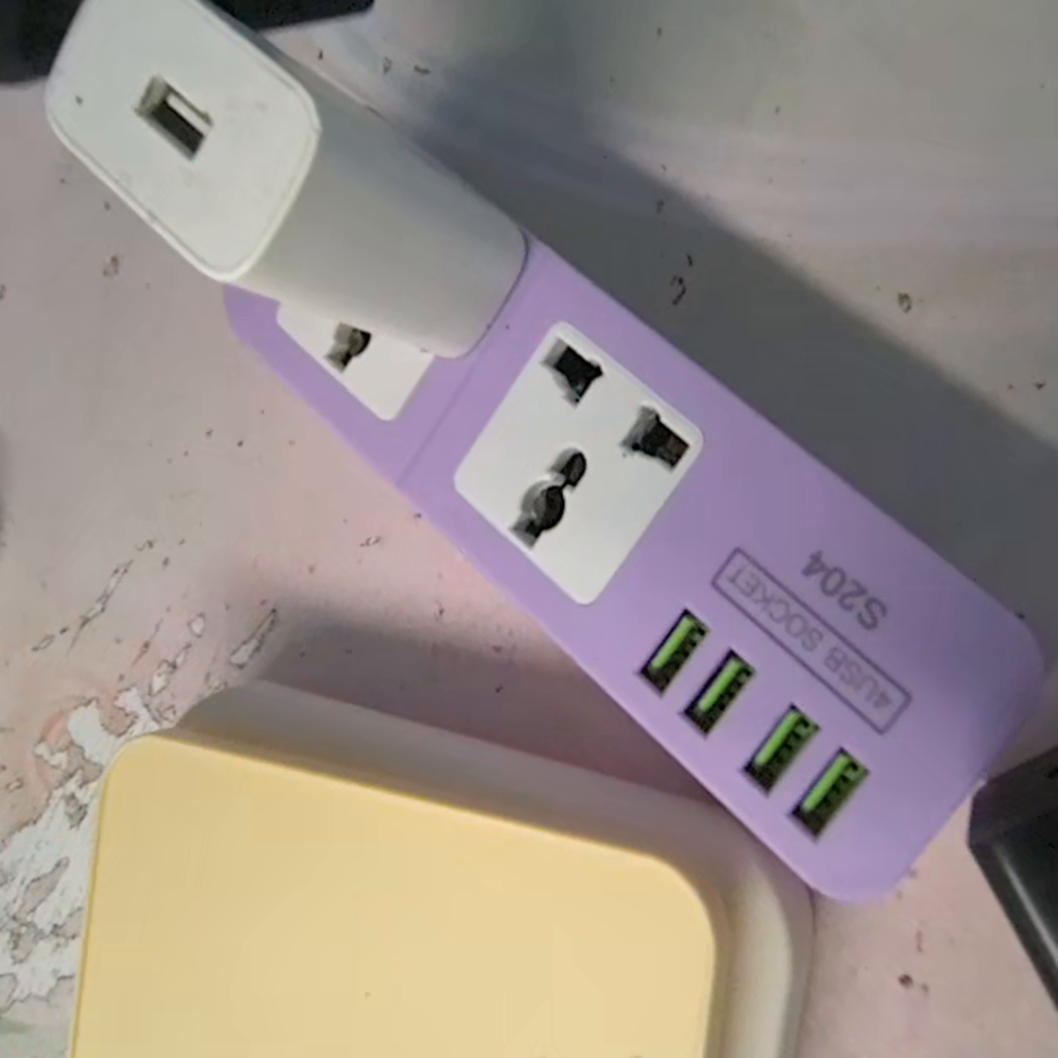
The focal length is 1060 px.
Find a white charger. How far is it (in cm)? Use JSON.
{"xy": [255, 167], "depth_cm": 14.1}
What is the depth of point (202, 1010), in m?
0.198
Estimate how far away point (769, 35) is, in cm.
20.6
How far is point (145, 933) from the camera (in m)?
0.204
